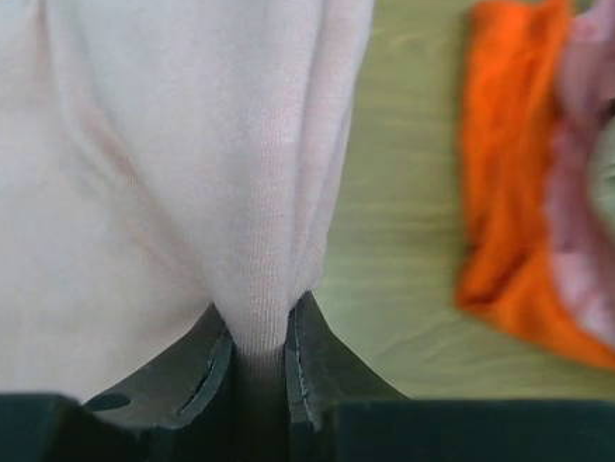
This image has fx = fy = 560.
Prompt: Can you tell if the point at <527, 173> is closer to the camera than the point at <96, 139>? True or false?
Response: false

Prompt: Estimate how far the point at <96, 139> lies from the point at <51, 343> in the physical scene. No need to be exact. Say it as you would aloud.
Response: eight centimetres

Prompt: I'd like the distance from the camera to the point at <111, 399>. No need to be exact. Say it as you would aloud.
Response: seven centimetres

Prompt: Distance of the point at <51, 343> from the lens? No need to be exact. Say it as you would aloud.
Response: twenty-one centimetres

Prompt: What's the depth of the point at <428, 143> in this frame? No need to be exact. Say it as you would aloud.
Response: thirty-two centimetres

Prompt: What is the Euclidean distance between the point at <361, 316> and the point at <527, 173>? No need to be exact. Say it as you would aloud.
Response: twelve centimetres

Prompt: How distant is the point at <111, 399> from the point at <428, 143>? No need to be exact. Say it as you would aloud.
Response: twenty-seven centimetres

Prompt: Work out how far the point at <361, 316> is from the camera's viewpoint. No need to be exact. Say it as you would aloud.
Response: twenty-nine centimetres

